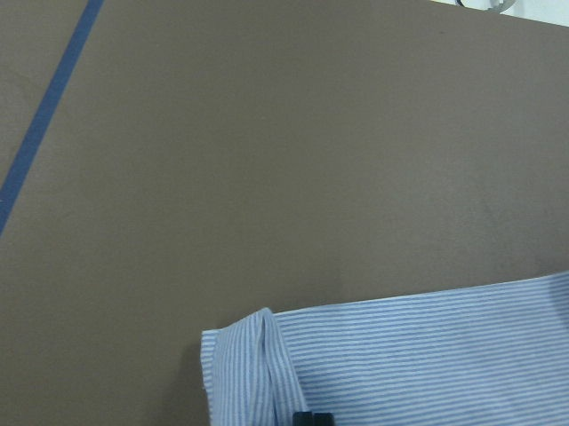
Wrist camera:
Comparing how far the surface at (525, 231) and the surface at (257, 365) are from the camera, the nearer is the surface at (257, 365).
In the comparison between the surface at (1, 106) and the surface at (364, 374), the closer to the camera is the surface at (364, 374).
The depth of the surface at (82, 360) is 19.4 cm.
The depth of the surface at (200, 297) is 21.6 cm.
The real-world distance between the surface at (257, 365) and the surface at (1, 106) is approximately 22.0 cm.
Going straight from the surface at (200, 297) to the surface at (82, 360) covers 6.1 cm.
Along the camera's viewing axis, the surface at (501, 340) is 22.8 cm out.
